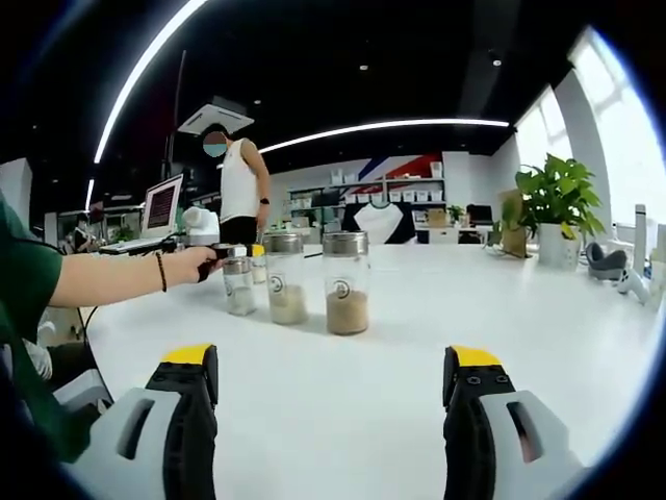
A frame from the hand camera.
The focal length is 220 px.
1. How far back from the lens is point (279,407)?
14 centimeters.
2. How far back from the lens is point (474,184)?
390 centimeters.
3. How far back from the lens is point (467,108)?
245 centimeters.
